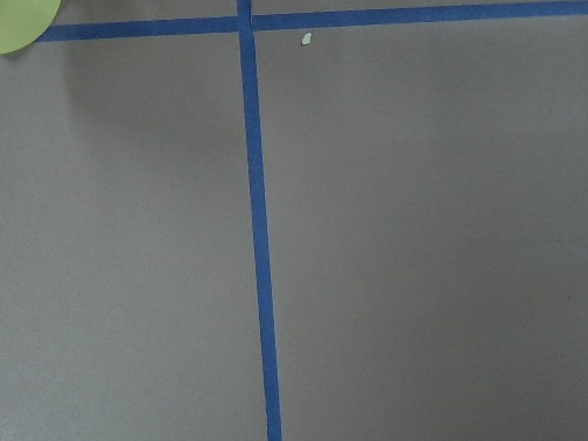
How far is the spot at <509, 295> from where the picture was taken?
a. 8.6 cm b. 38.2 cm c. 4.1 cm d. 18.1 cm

b

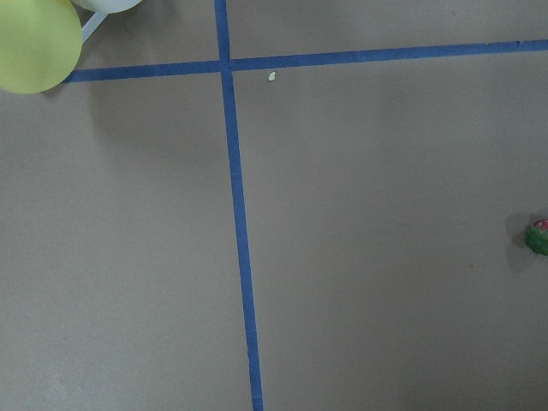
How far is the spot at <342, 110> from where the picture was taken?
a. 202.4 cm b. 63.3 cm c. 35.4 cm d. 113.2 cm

c

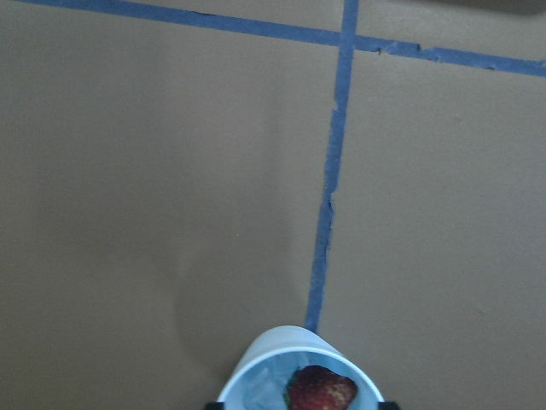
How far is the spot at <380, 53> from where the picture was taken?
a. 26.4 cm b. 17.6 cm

a

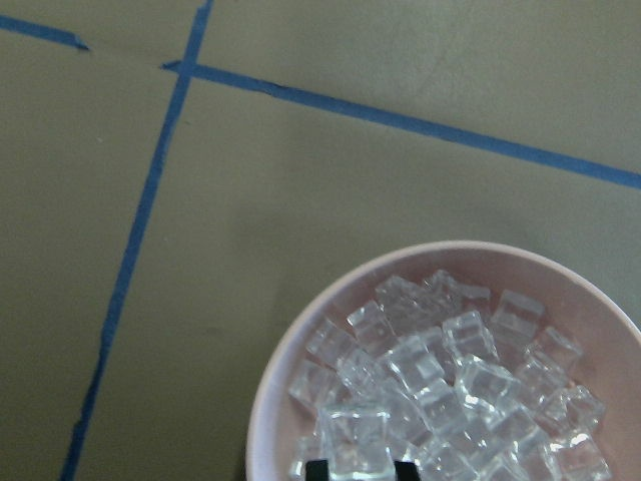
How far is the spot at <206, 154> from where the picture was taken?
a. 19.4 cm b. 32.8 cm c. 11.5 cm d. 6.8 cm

b

